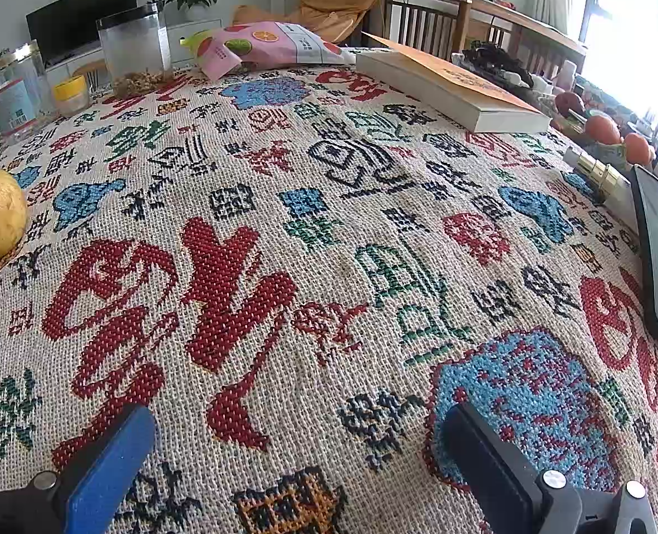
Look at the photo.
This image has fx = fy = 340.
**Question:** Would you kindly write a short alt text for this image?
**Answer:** A robot gripper over a patterned tablecloth with assorted items around the edges.

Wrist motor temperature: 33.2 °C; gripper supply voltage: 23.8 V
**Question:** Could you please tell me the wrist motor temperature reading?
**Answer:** It is 33.2 °C.

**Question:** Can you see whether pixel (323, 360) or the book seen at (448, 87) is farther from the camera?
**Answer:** the book seen at (448, 87)

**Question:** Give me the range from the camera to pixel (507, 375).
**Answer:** 121 mm

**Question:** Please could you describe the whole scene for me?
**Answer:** A gripper's two fingers reach in over a table covered by a woven cloth with red, blue, green and black designs. Toward the far side are a pink bag with fruit pictures, a thick book with an orange sheet on top, and some clear containers, while reddish round fruit sits on the right. Behind the table are a dark screen, wooden furniture and a bright window.

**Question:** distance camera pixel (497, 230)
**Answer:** 184 mm

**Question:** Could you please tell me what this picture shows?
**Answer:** It shows a table covered with a cream cloth patterned with colourful woven characters, with a pink bag, a thick book, jars and fruit around its edges and two gripper fingers in the foreground.

